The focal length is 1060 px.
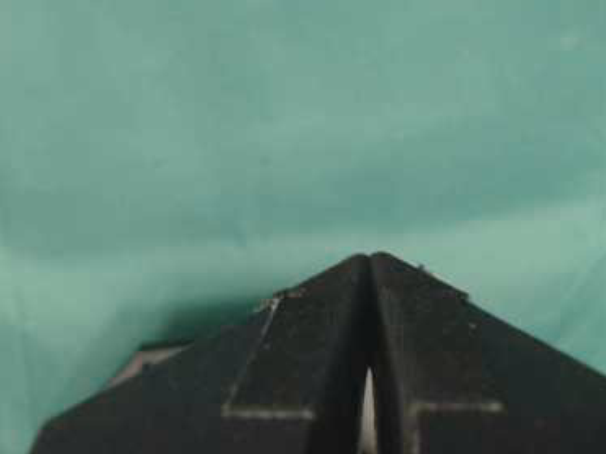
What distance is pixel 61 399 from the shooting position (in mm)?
390

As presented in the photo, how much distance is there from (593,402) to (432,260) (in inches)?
11.29

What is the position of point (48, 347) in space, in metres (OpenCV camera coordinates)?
(-0.090, 0.043, 0.383)

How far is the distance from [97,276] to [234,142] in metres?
0.068

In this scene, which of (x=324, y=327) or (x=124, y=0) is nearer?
(x=324, y=327)

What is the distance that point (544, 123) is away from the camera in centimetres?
35.7

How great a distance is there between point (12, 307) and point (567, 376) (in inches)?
12.30

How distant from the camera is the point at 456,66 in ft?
1.149

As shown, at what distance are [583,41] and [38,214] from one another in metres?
0.192

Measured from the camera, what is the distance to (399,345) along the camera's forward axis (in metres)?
0.102

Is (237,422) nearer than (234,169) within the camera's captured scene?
Yes

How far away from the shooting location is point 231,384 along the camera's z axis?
9.2 cm

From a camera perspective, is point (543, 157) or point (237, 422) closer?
point (237, 422)

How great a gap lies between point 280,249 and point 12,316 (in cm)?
9.7

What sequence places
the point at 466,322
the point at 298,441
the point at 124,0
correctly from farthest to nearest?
the point at 124,0, the point at 466,322, the point at 298,441

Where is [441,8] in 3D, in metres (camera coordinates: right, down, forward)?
(0.045, -0.071, 0.344)

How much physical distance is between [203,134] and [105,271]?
0.198 feet

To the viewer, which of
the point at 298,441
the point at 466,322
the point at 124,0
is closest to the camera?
the point at 298,441

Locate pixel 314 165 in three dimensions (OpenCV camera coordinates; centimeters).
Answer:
(0.4, -2.1, 36.1)

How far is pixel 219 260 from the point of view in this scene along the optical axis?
372mm

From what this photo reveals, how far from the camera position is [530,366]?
0.094 metres

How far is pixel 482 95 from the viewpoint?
1.159 ft

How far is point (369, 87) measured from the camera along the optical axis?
0.352 metres
